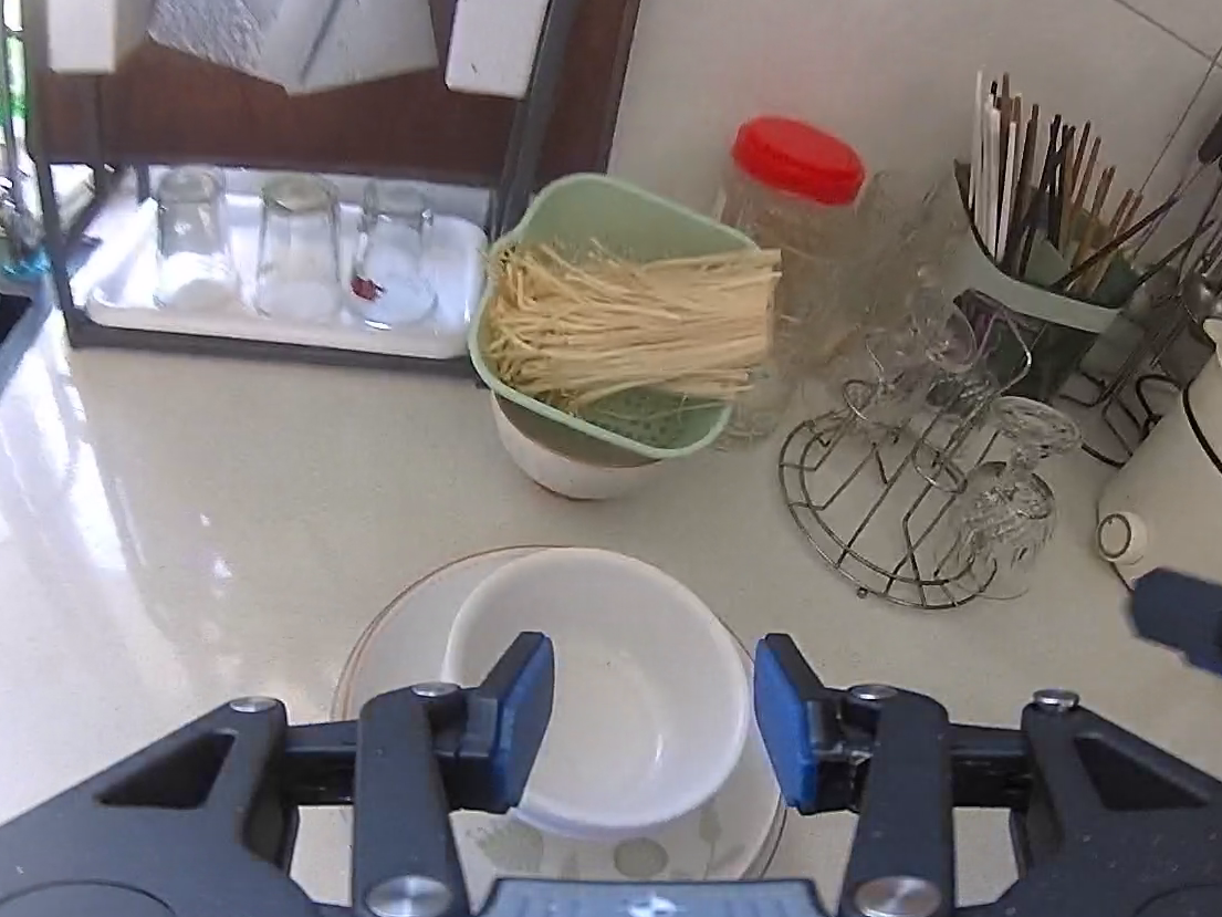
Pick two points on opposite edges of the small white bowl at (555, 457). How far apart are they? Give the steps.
Real size ≈ 8.1 cm
Edge pixels: (497, 433), (638, 488)
Size in the image = √((638 - 497)² + (488 - 433)²) = 151 px
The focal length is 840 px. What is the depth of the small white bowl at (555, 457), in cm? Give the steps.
Distance from the camera = focal length × real size / size in the image = 840 × 8.1 / 151 = 45.1 cm
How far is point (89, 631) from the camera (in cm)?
33.2
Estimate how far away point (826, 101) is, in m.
0.561
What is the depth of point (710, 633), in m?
0.340
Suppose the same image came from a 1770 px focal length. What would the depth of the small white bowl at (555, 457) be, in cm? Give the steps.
Distance from the camera = focal length × real size / size in the image = 1770 × 8.1 / 151 = 94.9 cm
